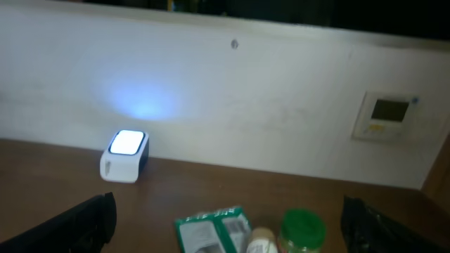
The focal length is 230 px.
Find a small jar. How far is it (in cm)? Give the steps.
Pixel: (304, 229)
Opposite edges: (280, 231), (325, 231)
Size in the image = 325 − 280 = 45 px
True size ≈ 6.7 cm
Depth = focal length × true size / size in the image = 230 × 6.7 / 45 = 34.2 cm
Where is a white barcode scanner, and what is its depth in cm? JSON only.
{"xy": [124, 158], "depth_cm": 52.7}
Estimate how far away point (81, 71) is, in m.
0.60
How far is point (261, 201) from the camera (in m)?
0.53
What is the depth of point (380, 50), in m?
0.53
